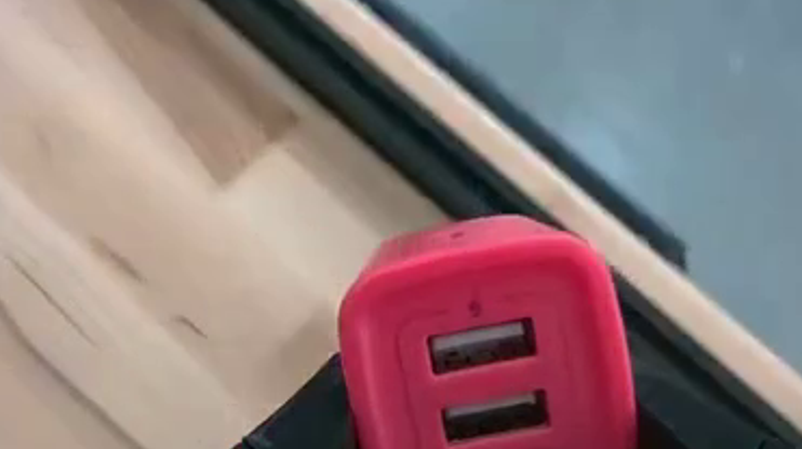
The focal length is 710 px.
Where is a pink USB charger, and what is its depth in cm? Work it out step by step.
Pixel: (483, 329)
Edges: (349, 396), (624, 339)
Size in the image = √((624 - 349)² + (396 - 339)²) = 281 px
Actual size ≈ 3.5 cm
Depth = focal length × actual size / size in the image = 710 × 3.5 / 281 = 8.8 cm
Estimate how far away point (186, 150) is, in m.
0.26
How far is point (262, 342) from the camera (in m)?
0.24
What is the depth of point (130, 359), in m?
0.24
